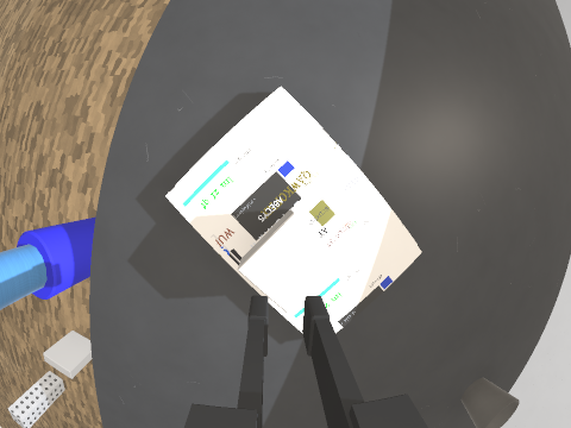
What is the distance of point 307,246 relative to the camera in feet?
0.61

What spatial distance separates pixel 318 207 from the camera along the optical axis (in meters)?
0.22

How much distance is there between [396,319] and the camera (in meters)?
0.25

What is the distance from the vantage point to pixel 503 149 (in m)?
0.24

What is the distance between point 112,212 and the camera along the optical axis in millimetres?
220

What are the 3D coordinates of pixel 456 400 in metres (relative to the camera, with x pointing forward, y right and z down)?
(0.282, 0.294, 0.311)

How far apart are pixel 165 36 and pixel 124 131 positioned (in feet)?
0.37

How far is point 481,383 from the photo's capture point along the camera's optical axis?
26.8 centimetres

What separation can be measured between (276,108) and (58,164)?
4.321 feet

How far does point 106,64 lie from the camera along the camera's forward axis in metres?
0.86

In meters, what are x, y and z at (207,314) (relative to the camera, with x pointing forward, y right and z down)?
(0.237, -0.078, 0.102)

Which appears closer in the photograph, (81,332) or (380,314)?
(380,314)

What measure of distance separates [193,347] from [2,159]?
1.81m

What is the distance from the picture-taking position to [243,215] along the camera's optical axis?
21.3 cm

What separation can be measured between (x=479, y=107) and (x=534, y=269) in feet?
0.90

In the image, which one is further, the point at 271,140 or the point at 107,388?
the point at 107,388

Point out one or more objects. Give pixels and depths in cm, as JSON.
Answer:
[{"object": "cup", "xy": [482, 398], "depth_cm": 23.9}, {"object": "block", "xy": [288, 262], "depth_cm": 18.5}, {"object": "book", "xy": [305, 182], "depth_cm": 21.3}]

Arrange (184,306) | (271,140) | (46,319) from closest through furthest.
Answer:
1. (271,140)
2. (184,306)
3. (46,319)
